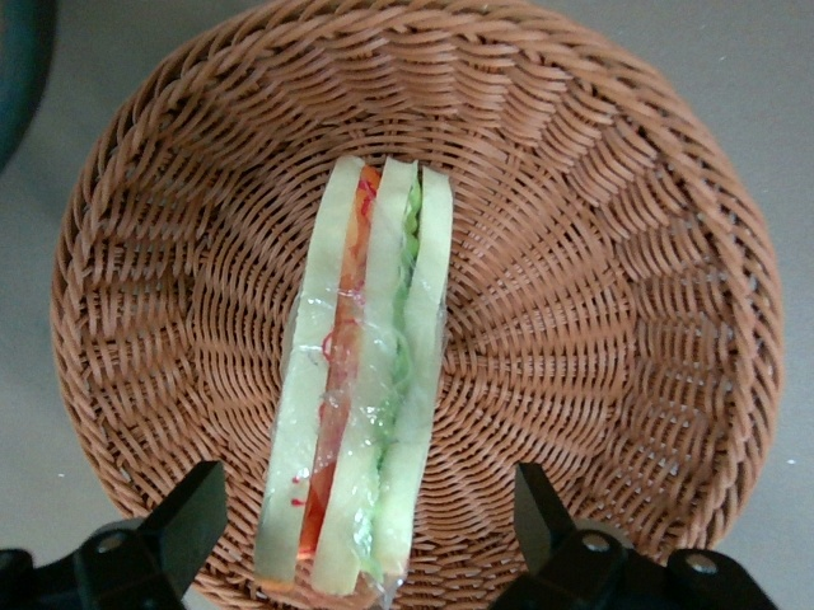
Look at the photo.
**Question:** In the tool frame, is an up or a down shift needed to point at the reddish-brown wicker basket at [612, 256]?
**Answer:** up

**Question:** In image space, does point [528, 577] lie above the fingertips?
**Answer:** nope

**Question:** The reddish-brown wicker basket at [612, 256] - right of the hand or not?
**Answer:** yep

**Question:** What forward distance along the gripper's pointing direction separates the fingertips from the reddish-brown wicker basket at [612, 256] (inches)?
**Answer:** 2.5

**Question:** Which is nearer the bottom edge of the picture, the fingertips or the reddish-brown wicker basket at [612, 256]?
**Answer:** the fingertips

